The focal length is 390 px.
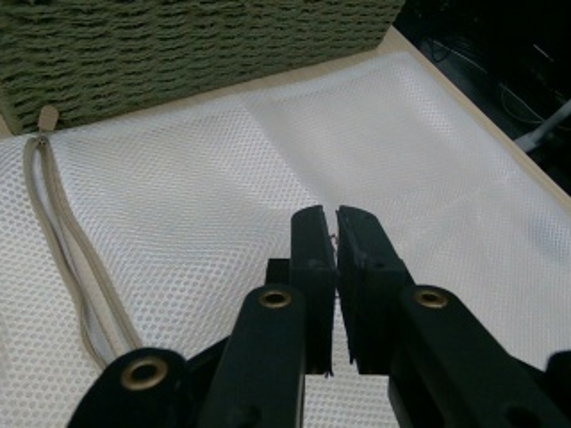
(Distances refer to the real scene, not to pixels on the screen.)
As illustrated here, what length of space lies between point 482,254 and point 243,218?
0.20 m

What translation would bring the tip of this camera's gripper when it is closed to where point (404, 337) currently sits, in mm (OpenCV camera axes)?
(9, 16, -44)

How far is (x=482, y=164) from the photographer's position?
1.242 feet

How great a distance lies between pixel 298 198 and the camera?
30.1 cm

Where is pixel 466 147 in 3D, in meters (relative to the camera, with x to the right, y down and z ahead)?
(0.183, -0.068, 0.386)

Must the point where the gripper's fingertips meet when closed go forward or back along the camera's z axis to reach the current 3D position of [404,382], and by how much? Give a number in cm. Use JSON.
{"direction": "back", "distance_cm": 4.2}

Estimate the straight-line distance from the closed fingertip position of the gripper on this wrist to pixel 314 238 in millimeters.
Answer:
20

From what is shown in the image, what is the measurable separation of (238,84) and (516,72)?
1.90 meters

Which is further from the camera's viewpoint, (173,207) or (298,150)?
(298,150)

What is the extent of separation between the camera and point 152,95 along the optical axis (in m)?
0.30

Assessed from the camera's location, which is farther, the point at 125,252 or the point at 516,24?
the point at 516,24

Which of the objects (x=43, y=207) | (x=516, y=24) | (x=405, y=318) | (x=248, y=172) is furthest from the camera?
(x=516, y=24)

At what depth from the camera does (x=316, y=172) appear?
0.32m

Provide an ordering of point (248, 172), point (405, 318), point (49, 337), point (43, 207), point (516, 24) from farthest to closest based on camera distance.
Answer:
point (516, 24) → point (248, 172) → point (43, 207) → point (49, 337) → point (405, 318)

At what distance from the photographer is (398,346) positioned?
0.244 ft

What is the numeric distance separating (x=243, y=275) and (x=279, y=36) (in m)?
0.21

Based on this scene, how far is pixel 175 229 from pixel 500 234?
0.28m

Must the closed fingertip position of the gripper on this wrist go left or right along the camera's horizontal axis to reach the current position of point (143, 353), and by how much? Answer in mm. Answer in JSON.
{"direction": "left", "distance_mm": 34}

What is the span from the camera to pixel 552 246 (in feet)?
1.13

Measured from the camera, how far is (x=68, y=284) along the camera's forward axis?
22.7 centimetres

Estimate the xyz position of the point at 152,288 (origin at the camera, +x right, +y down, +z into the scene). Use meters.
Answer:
(-0.082, 0.046, 0.241)

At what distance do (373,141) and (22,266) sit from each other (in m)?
0.29

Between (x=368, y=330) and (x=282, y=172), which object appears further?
(x=282, y=172)

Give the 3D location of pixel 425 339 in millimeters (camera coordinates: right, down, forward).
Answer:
(22, 20, 60)

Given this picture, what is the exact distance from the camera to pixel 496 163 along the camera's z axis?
38.4 cm

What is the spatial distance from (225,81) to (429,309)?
1.026 feet

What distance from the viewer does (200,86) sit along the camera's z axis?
1.072ft
